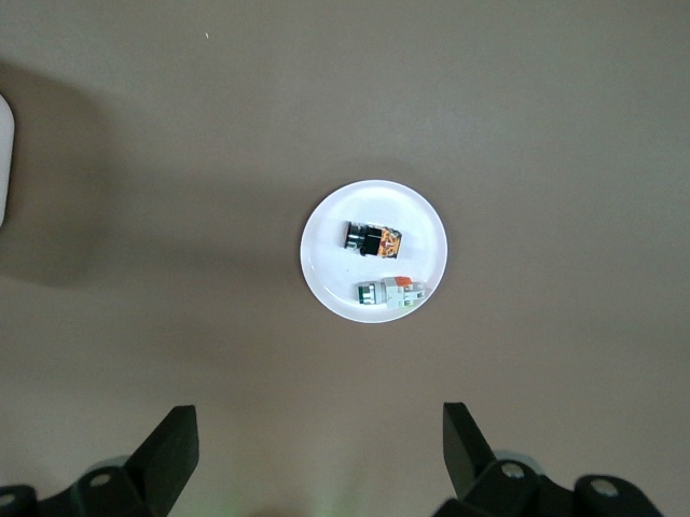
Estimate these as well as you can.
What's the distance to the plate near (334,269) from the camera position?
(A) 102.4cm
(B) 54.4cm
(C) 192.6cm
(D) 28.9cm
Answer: B
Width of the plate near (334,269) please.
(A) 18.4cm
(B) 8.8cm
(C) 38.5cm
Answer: A
